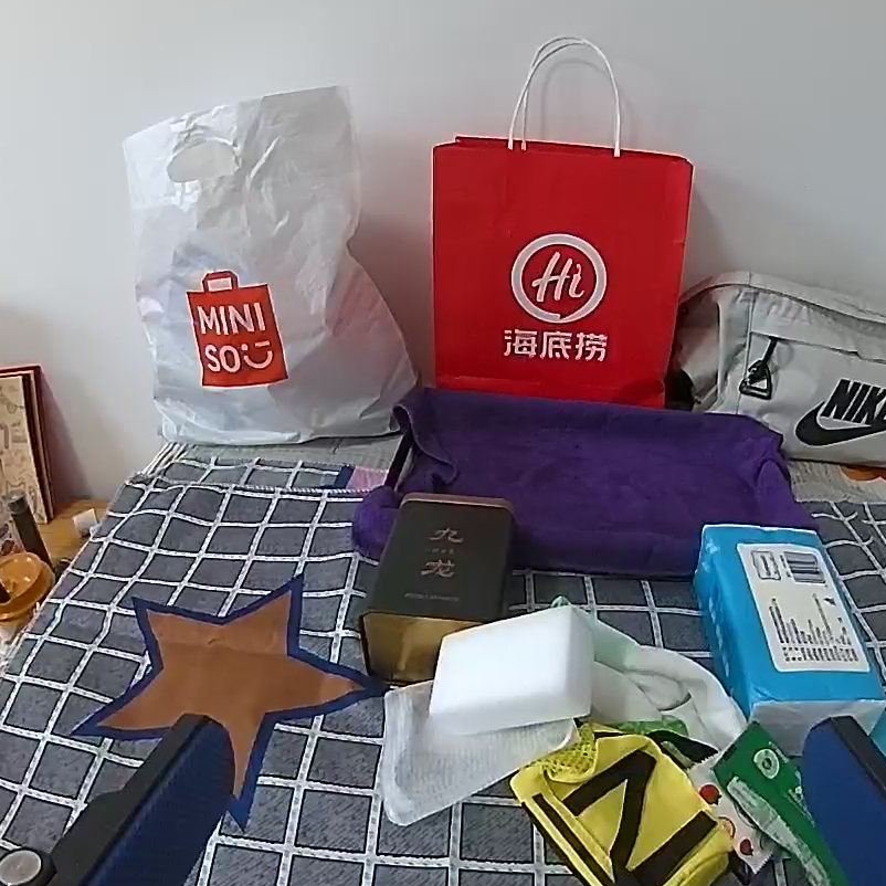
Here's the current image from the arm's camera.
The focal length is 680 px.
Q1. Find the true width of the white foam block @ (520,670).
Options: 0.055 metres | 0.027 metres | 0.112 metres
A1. 0.055 metres

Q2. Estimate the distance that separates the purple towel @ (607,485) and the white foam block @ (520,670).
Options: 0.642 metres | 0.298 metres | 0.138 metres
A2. 0.298 metres

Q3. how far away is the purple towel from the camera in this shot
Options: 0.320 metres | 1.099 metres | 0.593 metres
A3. 0.593 metres

